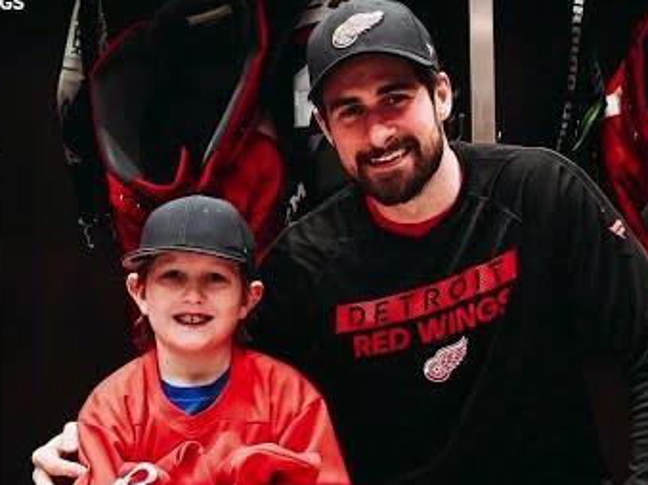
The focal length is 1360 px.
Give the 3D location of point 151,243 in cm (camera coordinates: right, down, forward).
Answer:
(-32, 0, 251)

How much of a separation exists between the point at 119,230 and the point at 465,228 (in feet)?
2.64

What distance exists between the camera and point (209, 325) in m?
2.49

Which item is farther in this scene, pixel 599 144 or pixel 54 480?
pixel 599 144

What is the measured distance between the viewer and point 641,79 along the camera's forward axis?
3040 mm

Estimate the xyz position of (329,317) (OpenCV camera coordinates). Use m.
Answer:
(0.01, 0.14, 2.54)

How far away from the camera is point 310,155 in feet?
9.38

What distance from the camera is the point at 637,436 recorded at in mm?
2513

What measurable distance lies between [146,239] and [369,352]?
47 centimetres

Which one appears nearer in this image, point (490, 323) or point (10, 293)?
point (490, 323)

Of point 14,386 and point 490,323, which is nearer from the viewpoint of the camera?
point 490,323

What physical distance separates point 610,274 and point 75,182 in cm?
118

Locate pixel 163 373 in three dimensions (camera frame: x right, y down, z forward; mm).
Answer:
(-299, 244, 2524)

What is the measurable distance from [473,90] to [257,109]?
1.56 feet

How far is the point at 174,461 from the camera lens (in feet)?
7.98

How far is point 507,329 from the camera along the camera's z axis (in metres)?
2.52

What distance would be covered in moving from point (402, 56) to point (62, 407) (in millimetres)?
1195

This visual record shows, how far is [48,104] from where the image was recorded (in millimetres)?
3216

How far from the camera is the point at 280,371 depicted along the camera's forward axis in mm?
2508

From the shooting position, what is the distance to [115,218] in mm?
2936

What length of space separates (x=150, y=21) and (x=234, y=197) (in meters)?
0.42
